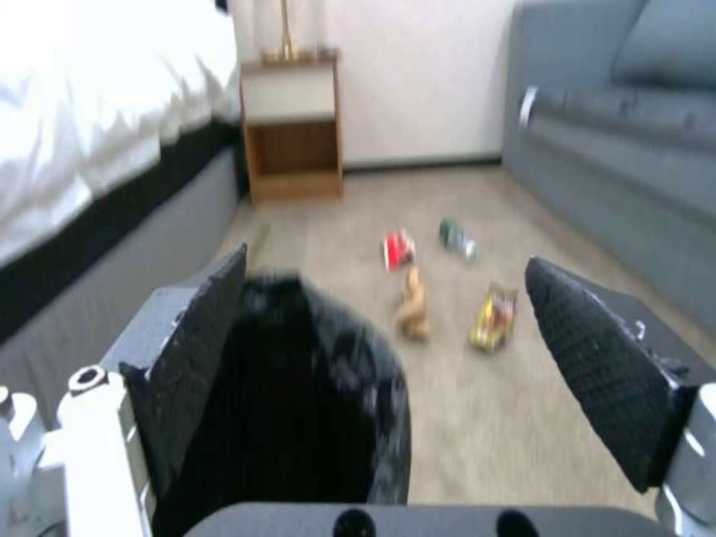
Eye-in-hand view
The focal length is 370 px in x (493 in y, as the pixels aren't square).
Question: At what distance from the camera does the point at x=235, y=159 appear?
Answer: 151.8 centimetres

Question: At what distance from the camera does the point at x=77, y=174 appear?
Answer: 61.8 centimetres

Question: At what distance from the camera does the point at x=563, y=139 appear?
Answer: 126.2 centimetres

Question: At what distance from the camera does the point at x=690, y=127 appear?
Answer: 79.8 centimetres

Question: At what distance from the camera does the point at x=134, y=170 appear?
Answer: 75.9 centimetres

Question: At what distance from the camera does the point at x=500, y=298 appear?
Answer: 89.6 centimetres

